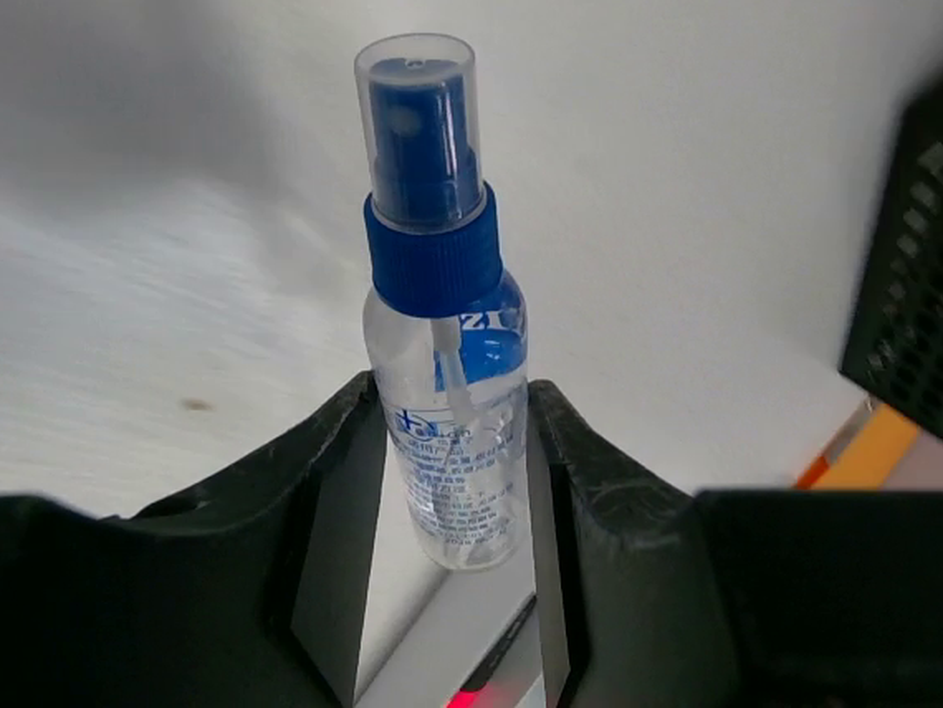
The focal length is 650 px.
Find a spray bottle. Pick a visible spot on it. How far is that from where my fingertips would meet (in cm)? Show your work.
Where the fingertips would meet: at (457, 390), depth: about 14.9 cm
Spray bottle: at (444, 310), depth: about 10.9 cm
Forward = object depth - fingertip depth = 10.9 - 14.9 = -4.0 cm
Right of the fingertips: about -0.1 cm
Down from the fingertips: about -1.8 cm
Total distance = sqrt(forward^2 + right^2 + down^2) = sqrt((-4.0)^2 + (-0.1)^2 + (-1.8)^2) = 4.4 cm
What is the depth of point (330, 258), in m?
0.190
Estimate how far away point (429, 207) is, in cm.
9.8
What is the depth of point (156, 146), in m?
0.146
